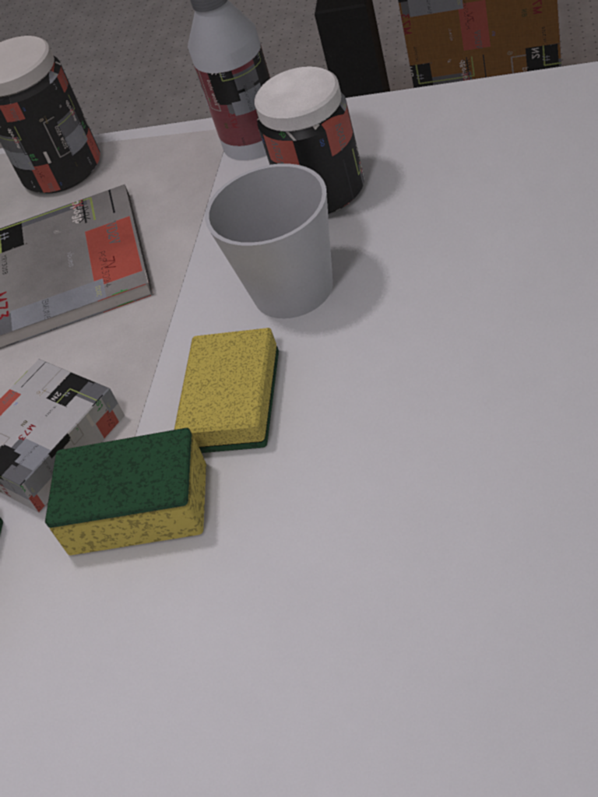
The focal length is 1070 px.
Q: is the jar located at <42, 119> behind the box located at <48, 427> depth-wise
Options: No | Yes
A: Yes
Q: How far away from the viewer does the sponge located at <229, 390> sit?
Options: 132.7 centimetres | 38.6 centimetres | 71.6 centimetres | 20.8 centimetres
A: 71.6 centimetres
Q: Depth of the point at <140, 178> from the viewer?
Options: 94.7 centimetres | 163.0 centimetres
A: 94.7 centimetres
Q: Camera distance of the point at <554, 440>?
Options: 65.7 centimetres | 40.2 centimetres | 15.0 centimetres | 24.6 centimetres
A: 65.7 centimetres
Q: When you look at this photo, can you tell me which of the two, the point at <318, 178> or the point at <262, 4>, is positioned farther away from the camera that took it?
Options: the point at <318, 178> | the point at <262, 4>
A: the point at <262, 4>
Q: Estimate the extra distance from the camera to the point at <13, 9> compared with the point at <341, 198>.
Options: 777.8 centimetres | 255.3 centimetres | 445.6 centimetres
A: 255.3 centimetres
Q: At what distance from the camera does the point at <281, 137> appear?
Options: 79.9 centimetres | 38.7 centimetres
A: 79.9 centimetres
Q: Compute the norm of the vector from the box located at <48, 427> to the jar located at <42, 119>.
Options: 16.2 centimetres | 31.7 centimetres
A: 31.7 centimetres
